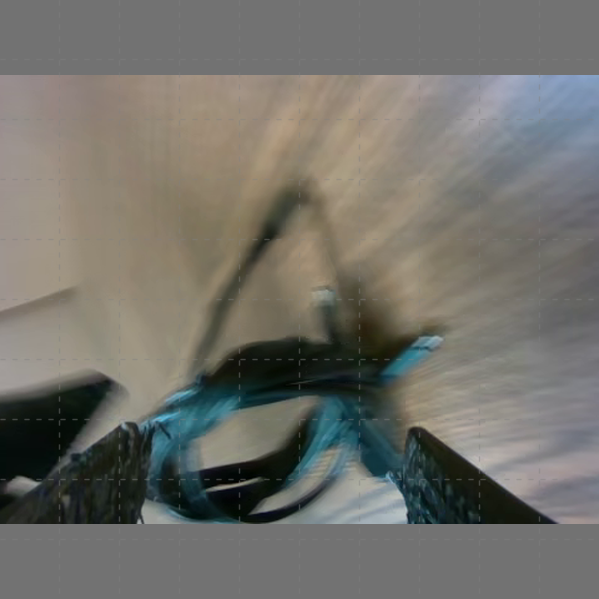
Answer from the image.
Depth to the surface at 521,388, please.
Estimated at 0.139 metres.

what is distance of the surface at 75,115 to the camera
I'd estimate 0.379 metres.

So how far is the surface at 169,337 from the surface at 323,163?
approx 0.325 metres

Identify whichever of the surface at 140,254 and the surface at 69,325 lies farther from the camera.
The surface at 69,325, it's more distant.

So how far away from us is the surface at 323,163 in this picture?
It's 0.165 metres away.

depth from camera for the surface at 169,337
It's about 0.436 metres away.

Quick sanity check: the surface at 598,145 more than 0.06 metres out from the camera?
Yes

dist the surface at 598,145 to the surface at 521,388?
Approximately 0.078 metres.

